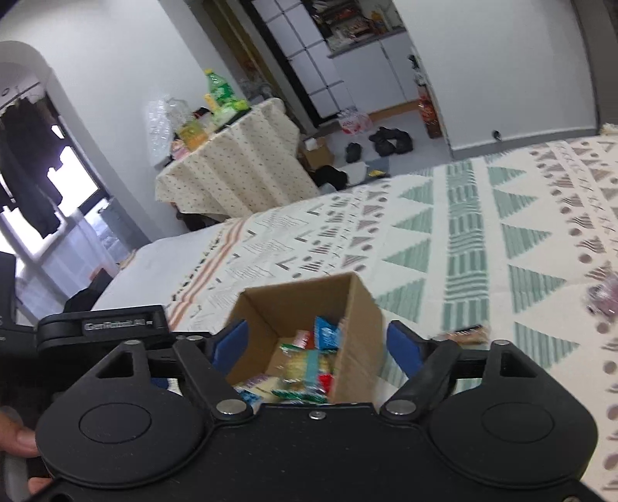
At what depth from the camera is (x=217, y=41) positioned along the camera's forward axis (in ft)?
7.921

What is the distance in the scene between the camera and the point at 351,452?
44 mm

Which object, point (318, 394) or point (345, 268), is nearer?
point (318, 394)

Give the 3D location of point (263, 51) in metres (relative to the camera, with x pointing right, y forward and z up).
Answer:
(-0.603, 2.628, 2.286)

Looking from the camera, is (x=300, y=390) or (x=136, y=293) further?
(x=136, y=293)

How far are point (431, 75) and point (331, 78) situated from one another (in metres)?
1.971

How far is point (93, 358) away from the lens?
115mm

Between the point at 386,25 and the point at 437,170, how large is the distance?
257.8cm

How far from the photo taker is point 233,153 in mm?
843

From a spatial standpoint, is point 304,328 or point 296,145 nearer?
point 304,328

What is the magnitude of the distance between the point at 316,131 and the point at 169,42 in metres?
1.995

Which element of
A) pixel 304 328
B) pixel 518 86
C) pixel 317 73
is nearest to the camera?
pixel 304 328

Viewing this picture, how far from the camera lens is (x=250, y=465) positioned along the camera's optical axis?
0.040 m

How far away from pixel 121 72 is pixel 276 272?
1783 millimetres

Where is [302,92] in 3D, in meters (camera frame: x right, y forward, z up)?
(-0.161, 2.932, 1.845)

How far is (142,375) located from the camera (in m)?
0.062

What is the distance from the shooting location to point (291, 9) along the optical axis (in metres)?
2.206

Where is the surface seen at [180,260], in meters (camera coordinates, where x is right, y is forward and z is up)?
(-0.425, 0.828, -0.020)

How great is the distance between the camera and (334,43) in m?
2.155

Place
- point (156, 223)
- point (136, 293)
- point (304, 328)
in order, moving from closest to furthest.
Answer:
1. point (304, 328)
2. point (136, 293)
3. point (156, 223)

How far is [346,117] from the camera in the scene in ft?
7.621

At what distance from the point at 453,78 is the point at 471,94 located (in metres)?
0.116

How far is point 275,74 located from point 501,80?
2.593m
